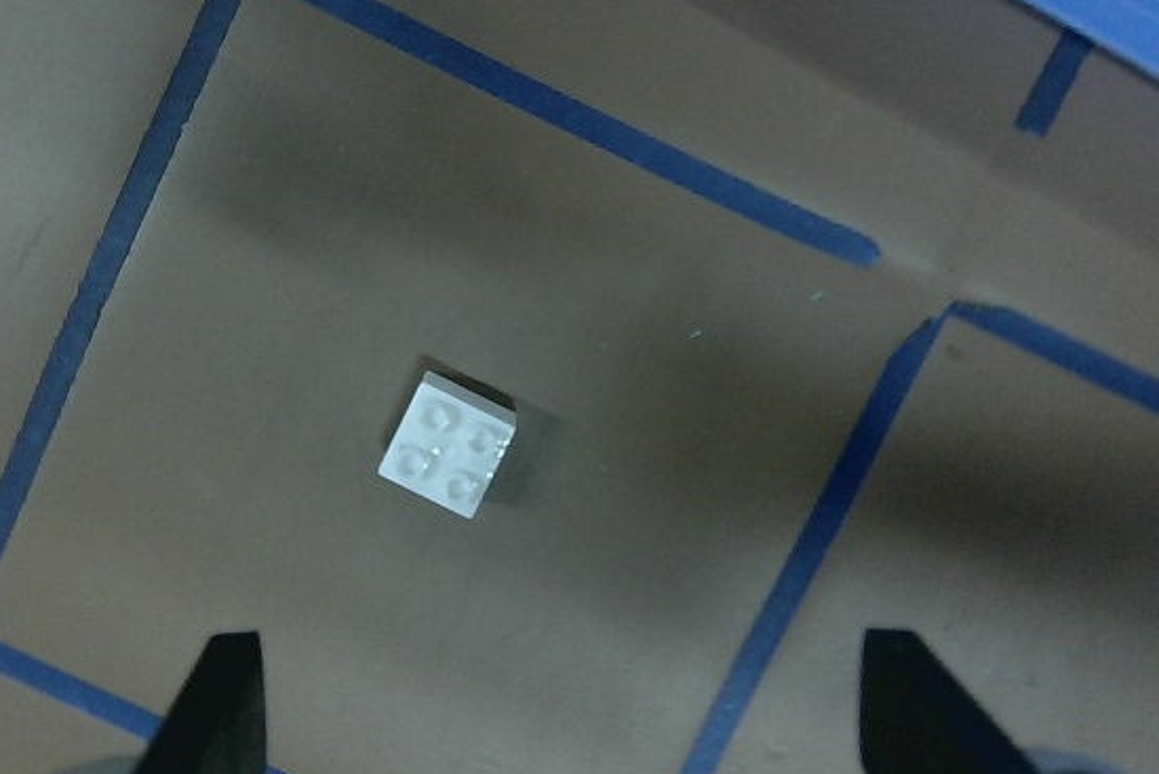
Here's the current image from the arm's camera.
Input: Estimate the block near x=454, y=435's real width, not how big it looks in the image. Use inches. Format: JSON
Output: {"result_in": 1.2}
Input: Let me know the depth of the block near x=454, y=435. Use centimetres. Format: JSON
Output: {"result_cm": 29.1}
